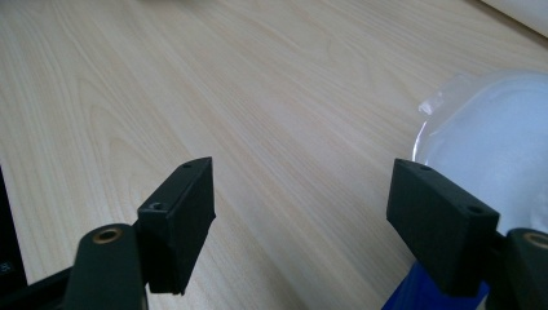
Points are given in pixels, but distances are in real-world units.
measured distance the spot at x=357, y=78 to the spot at x=436, y=92: 5.4 centimeters.
far object the spot at x=357, y=78 vs the spot at x=53, y=260: The spot at x=357, y=78.
the spot at x=436, y=92 observed depth: 19.3 centimeters.
